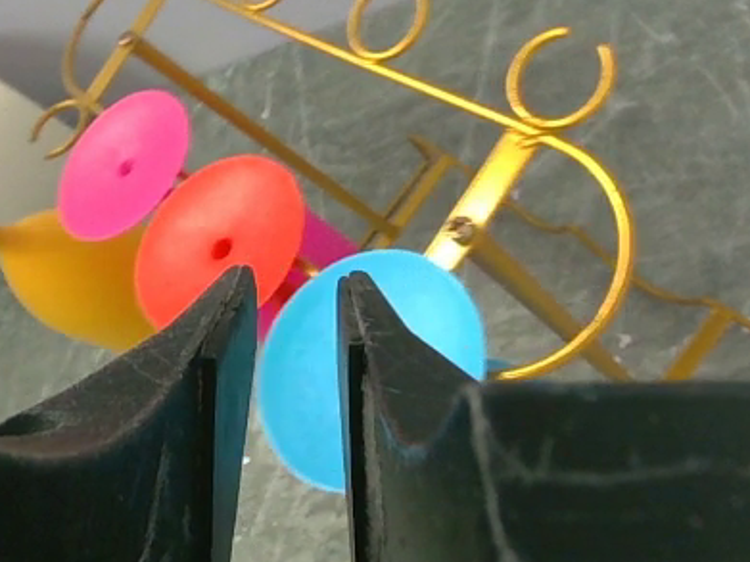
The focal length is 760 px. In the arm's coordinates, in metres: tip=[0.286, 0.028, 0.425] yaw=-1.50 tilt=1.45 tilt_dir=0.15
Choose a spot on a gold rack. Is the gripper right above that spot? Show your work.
Gold rack: at (461, 238)
Going straight down, the gripper lands at: (671, 524)
Offset right in the image ≈ 0.002 m
Offset up in the image ≈ 0.045 m
Image right, in the arm's axes = (cos(yaw), sin(yaw)) = (cos(-1.50), sin(-1.50)) = (0.071, -0.997)
Image up, in the arm's axes = (-sin(yaw), cos(yaw)) = (0.997, 0.071)
Move = offset right * image right + offset up * image up = 0.002 * (0.071, -0.997) + 0.045 * (0.997, 0.071) = (0.045, 0.001) m
Target = tip + move = (0.286, 0.028) + (0.045, 0.001) = (0.331, 0.029) m
Distance to move = sqrt(0.045^2 + 0.001^2) = 0.045 m
Lined up (within 0.02 m)? 0.045 >= 0.02, so no
